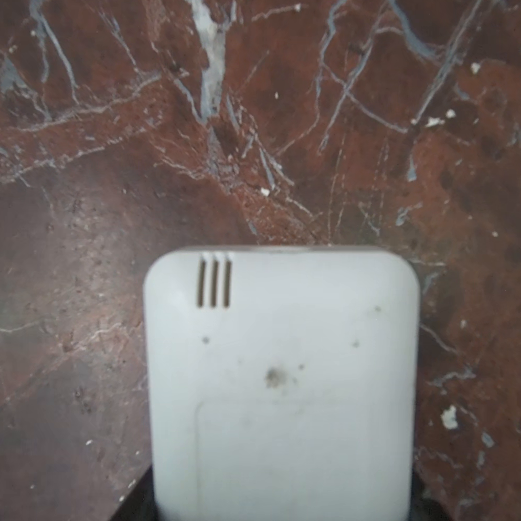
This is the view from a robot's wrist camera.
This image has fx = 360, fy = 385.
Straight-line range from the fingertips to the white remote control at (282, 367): 4.4 cm.
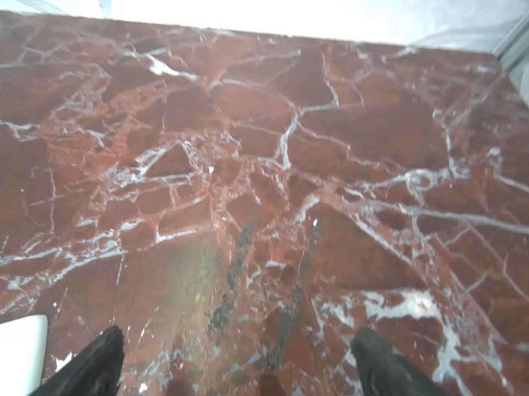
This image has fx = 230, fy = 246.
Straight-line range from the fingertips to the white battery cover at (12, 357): 14.9 cm.
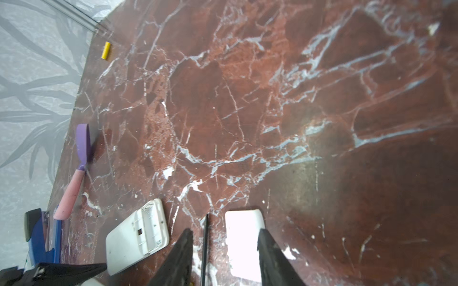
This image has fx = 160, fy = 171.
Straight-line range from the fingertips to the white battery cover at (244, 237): 5.3 cm.
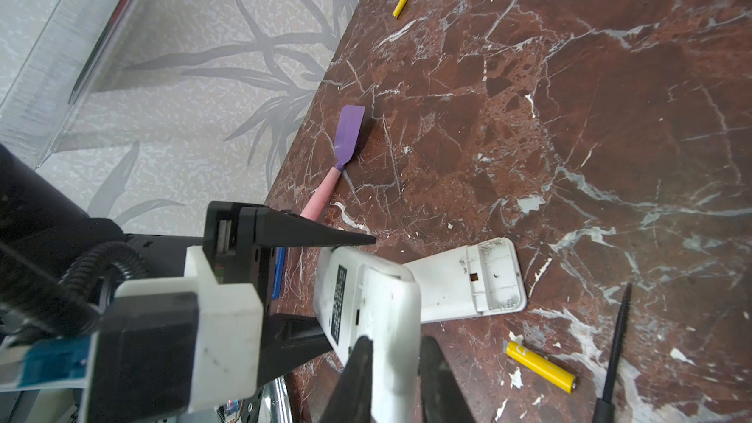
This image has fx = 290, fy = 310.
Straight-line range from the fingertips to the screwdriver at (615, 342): 16.2 cm.
